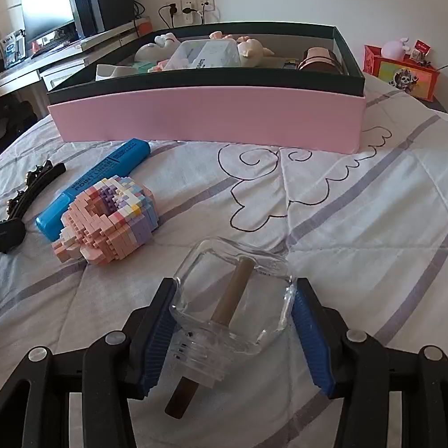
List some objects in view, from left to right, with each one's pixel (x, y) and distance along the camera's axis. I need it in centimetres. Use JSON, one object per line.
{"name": "black hair clip", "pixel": [36, 180], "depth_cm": 18.7}
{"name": "pink building block toy", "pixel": [110, 219], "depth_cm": 12.9}
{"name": "brown stick", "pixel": [184, 393], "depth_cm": 8.8}
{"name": "pink plush toy", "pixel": [252, 52], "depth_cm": 28.2}
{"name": "pink box", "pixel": [300, 118], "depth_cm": 17.6}
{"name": "red box", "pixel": [418, 81], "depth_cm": 89.4}

